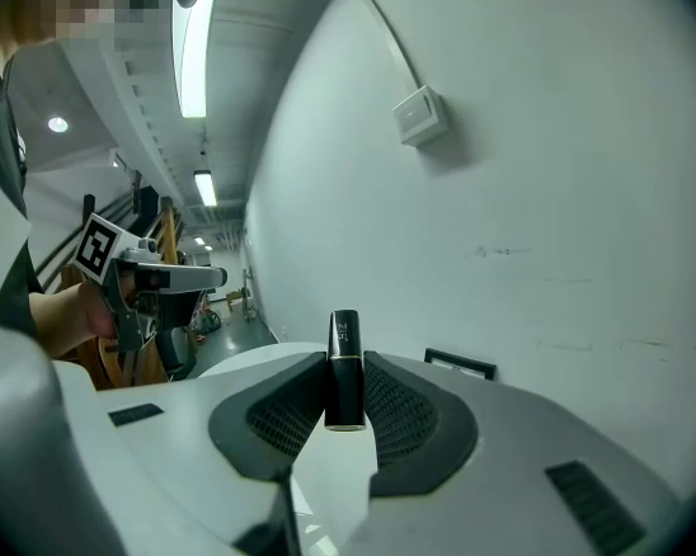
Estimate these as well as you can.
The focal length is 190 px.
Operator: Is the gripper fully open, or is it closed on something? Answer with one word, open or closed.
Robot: Closed
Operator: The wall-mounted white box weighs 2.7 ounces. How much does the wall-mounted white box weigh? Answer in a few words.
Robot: 2.7 ounces
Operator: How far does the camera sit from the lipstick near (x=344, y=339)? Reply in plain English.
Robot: The range from the camera to the lipstick near (x=344, y=339) is 4.7 inches.
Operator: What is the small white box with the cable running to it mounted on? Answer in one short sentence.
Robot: The small white box is mounted on the wall.
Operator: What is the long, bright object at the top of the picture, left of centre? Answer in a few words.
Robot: A ceiling light
